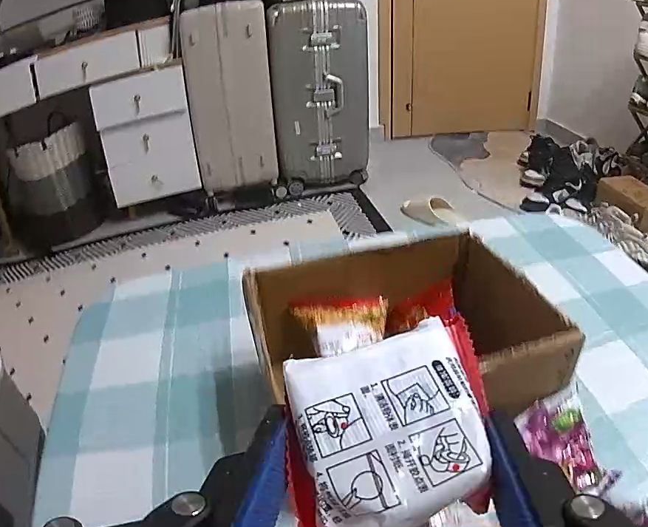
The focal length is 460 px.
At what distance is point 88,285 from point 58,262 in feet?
0.911

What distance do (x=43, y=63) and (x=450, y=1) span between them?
1.865 meters

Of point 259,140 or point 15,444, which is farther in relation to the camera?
point 259,140

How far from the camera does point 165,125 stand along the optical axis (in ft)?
5.158

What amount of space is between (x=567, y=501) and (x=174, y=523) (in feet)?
0.241

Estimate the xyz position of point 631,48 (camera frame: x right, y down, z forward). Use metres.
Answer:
(1.381, -1.061, 1.593)

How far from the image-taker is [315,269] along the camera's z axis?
0.382m

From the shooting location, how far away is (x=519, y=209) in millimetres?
1605

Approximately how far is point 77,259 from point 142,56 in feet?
2.581

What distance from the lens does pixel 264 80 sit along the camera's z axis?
157.5cm

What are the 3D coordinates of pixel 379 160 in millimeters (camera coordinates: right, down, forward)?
(249, -480, 2067)

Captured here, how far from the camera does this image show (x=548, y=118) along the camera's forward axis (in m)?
2.349

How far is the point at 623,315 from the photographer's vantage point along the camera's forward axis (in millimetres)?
438

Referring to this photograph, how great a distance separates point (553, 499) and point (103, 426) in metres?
0.399

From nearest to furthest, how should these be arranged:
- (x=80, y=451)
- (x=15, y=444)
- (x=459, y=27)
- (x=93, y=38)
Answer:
(x=80, y=451), (x=15, y=444), (x=93, y=38), (x=459, y=27)

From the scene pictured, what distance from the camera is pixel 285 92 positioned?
5.312ft

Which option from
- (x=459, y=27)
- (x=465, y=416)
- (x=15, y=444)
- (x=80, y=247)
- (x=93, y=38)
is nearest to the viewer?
(x=465, y=416)

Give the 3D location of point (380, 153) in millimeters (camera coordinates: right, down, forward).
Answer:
(264, -534, 2140)

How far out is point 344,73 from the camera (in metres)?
1.612

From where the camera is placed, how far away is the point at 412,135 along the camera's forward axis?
2.339 m

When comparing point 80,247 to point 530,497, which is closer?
point 530,497

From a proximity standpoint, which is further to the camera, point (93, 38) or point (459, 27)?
point (459, 27)

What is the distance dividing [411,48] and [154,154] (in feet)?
4.400
